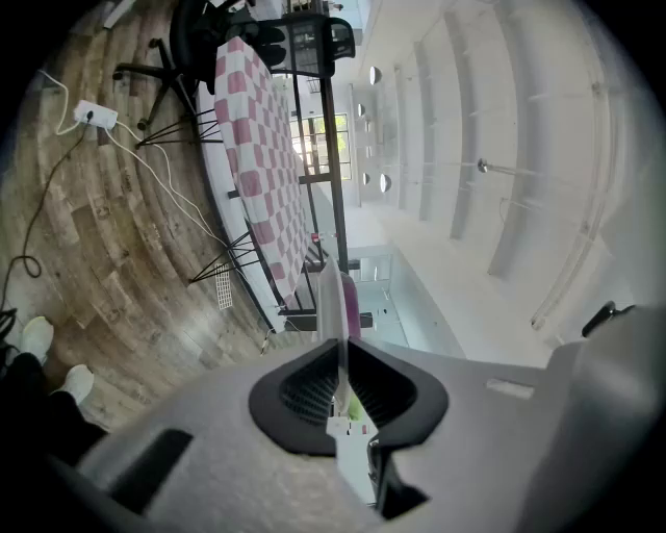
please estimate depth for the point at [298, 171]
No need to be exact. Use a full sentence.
In this image, the depth of the point at [298, 171] is roughly 1.1 metres.
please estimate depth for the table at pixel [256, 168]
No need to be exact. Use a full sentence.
In this image, the depth of the table at pixel [256, 168] is roughly 0.5 metres.
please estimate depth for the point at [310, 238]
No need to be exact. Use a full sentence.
In this image, the depth of the point at [310, 238] is roughly 1.3 metres.
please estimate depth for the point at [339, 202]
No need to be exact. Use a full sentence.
In this image, the depth of the point at [339, 202] is roughly 1.2 metres.
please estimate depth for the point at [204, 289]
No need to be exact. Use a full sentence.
In this image, the depth of the point at [204, 289] is roughly 1.0 metres.
